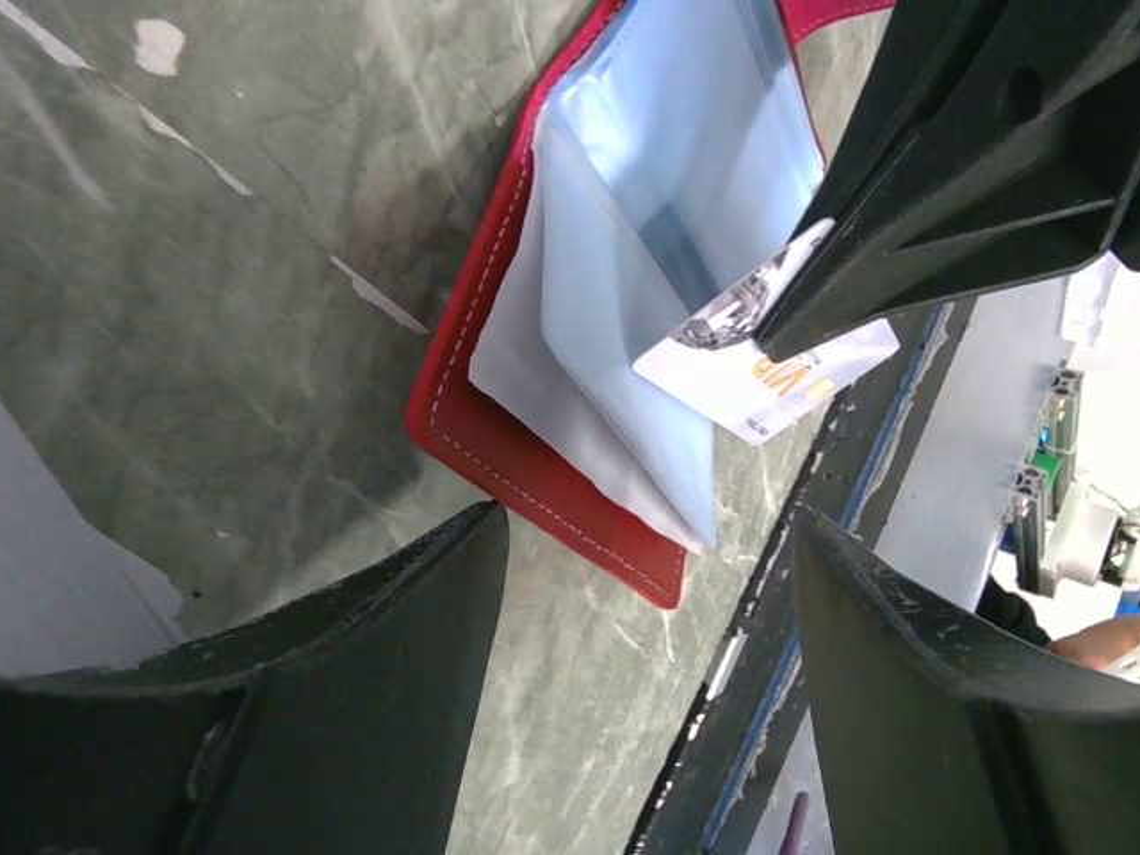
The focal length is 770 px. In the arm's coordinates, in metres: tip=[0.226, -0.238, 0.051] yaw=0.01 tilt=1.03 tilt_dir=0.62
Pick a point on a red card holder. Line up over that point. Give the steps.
Red card holder: pixel (467, 431)
Where the gripper would land: (546, 484)
Gap right in the picture ≈ -0.020 m
Gap up in the picture ≈ 0.018 m
Picture right, in the arm's axes = (cos(yaw), sin(yaw)) = (cos(0.01), sin(0.01)) = (1.000, 0.010)
Picture up, in the arm's axes = (-sin(yaw), cos(yaw)) = (-0.010, 1.000)
Move = gap right × picture right + gap up × picture up = -0.020 × (1.000, 0.010) + 0.018 × (-0.010, 1.000) = (-0.020, 0.018) m
Goal = tip + move = (0.226, -0.238) + (-0.020, 0.018) = (0.206, -0.220) m
Distance to move = √((-0.020)² + 0.018²) = 0.027 m
Already lined up (within 0.02 m)? 0.027 ≥ 0.02, so no
